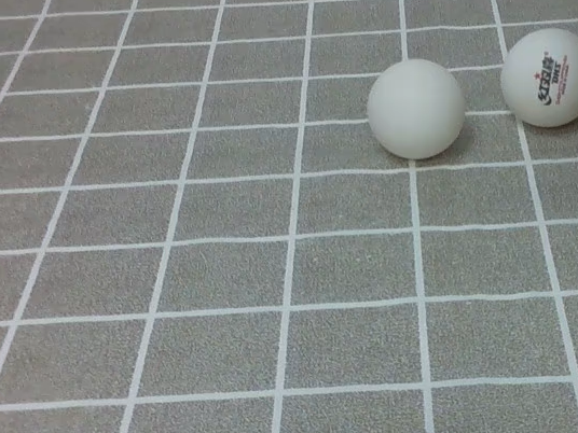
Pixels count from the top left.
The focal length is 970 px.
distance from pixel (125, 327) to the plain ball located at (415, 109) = 13.8 centimeters
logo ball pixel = (547, 75)
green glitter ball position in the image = Not found
